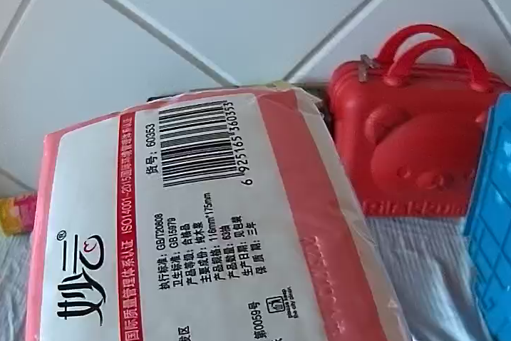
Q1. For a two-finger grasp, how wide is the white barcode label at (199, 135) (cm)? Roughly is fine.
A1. 2

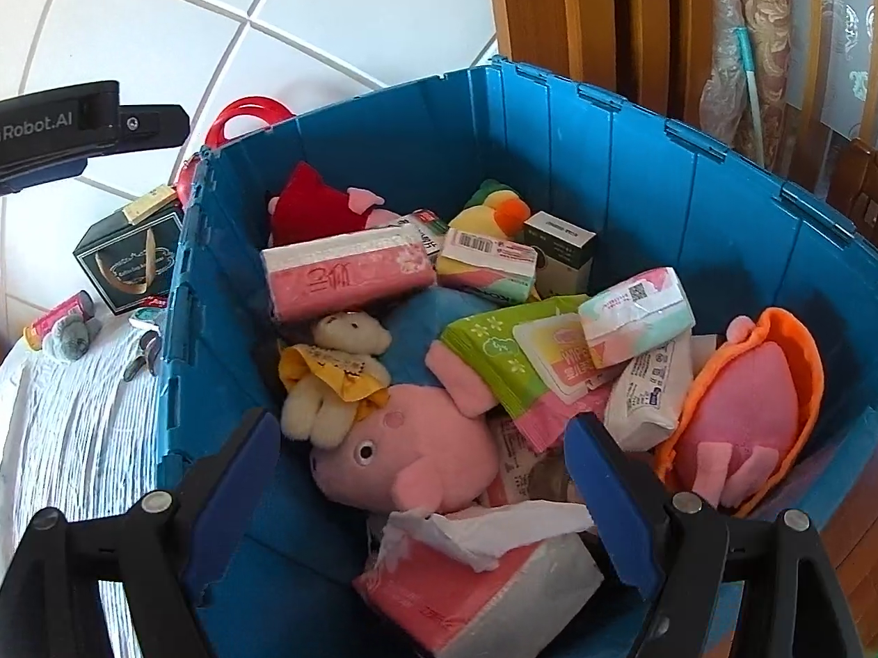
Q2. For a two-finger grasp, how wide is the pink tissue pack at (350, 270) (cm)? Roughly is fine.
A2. 5

